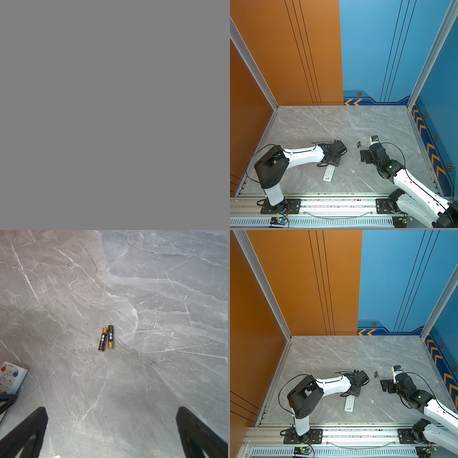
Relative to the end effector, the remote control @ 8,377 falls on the left.
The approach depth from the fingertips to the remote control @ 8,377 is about 12.0 centimeters.
